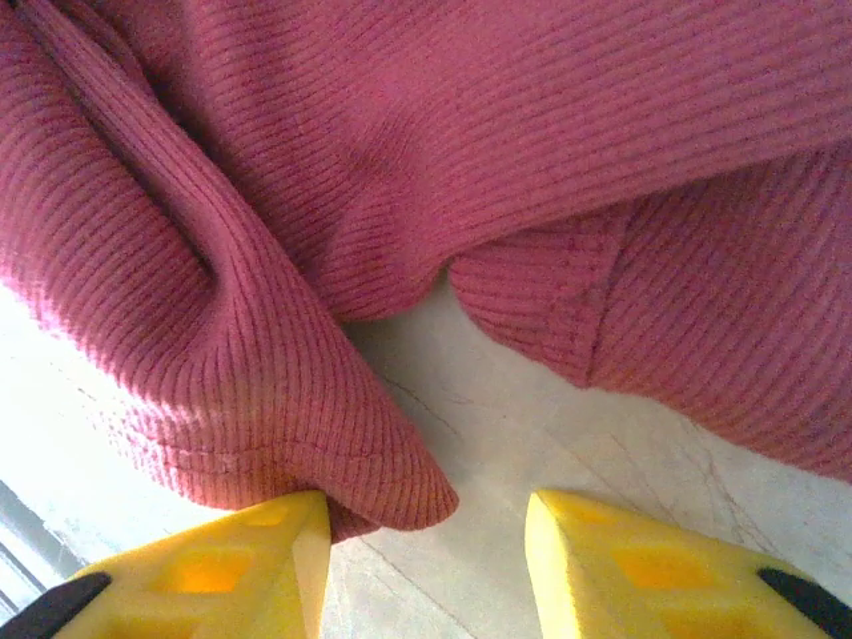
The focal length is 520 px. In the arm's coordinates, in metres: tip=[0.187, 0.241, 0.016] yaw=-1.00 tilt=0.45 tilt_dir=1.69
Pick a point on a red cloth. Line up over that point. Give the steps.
Red cloth: pixel (237, 176)
Spot straight below the gripper: (428, 518)
Error right in the image ≈ -0.031 m
Error up in the image ≈ 0.059 m
Image right, in the arm's axes = (cos(yaw), sin(yaw)) = (cos(-1.00), sin(-1.00)) = (0.540, -0.841)
Image up, in the arm's axes = (-sin(yaw), cos(yaw)) = (0.841, 0.540)
Move = error right * image right + error up * image up = -0.031 * (0.540, -0.841) + 0.059 * (0.841, 0.540) = (0.033, 0.058) m
Goal = tip + move = (0.187, 0.241) + (0.033, 0.058) = (0.220, 0.299) m
Distance to move = sqrt(0.033^2 + 0.058^2) = 0.067 m
Already lined up (within 0.02 m)? 0.067 >= 0.02, so no
